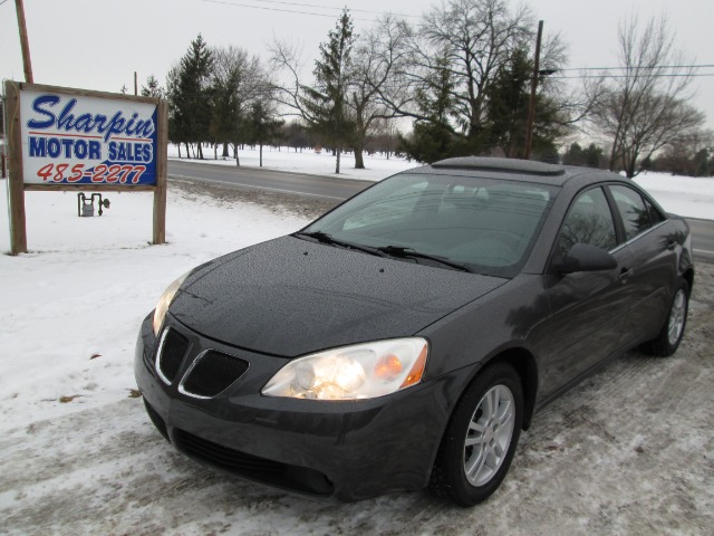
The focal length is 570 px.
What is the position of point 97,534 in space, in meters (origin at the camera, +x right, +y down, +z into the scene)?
(-1.04, 1.07, 2.27)

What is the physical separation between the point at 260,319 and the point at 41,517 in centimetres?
122

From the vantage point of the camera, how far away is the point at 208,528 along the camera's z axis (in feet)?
7.63

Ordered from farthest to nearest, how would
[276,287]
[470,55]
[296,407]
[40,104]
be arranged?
[470,55], [40,104], [276,287], [296,407]

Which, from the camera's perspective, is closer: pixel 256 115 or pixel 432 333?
pixel 432 333

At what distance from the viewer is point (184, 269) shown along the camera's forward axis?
21.3 ft

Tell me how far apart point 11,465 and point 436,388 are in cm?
208

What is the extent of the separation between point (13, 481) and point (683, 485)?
3.21m

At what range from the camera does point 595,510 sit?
259 cm

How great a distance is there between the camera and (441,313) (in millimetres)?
2404

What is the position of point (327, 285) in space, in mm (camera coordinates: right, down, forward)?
(-141, 83, 2707)

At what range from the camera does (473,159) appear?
13.5 ft

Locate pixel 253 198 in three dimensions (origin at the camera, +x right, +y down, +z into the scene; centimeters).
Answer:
(-306, -206, 1677)

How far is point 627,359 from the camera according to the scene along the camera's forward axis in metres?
4.60

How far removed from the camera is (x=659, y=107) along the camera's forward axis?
101 feet

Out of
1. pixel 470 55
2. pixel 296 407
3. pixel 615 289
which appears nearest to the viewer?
pixel 296 407

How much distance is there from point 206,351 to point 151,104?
620 cm

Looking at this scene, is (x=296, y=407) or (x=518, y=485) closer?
(x=296, y=407)

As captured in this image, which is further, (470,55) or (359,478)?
(470,55)

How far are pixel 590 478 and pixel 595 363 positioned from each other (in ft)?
2.78

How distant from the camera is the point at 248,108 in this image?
161ft

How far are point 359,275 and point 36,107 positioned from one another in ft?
18.6

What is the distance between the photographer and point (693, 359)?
466 cm
